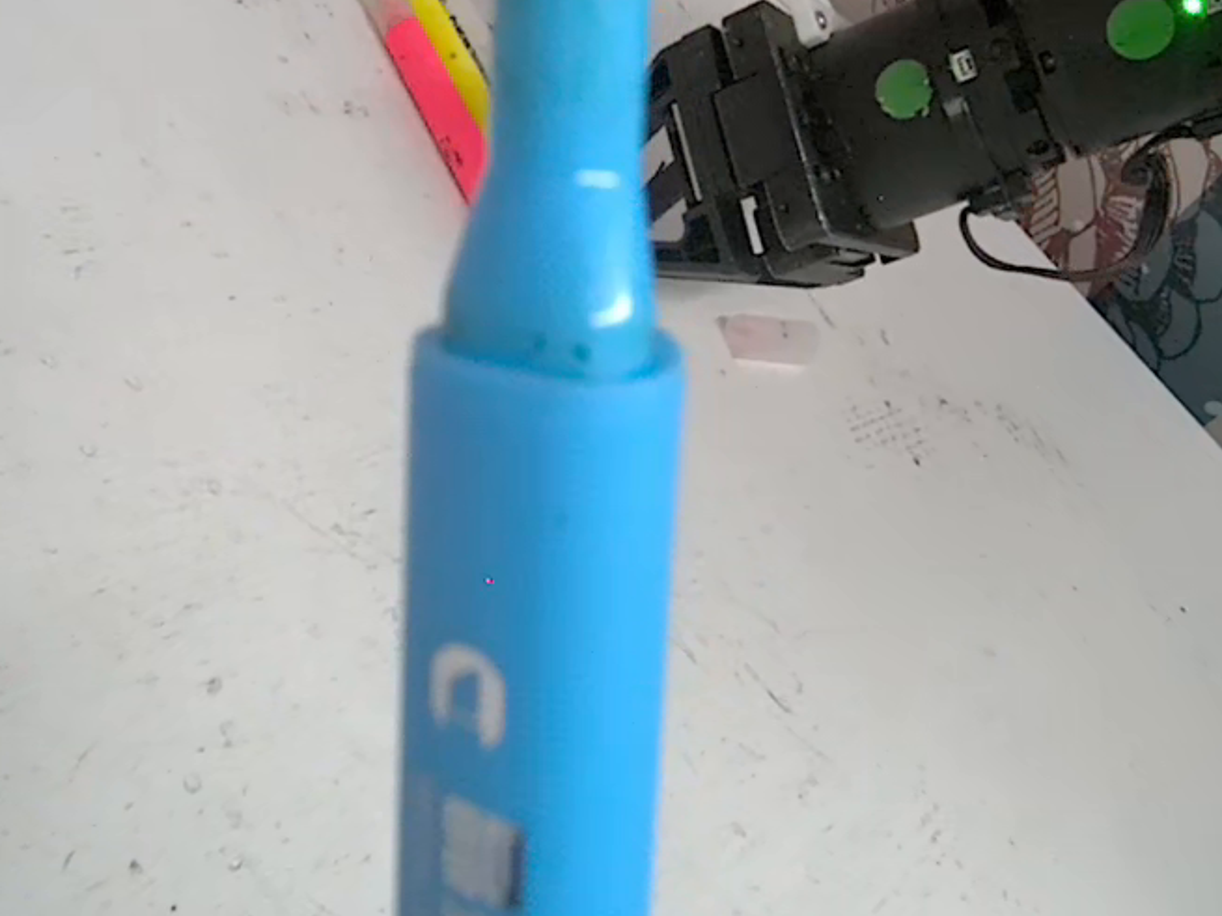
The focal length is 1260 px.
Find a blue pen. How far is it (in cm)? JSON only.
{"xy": [553, 370], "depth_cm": 6.1}
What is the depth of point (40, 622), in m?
0.271
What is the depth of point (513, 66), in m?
0.062
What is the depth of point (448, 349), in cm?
6.3
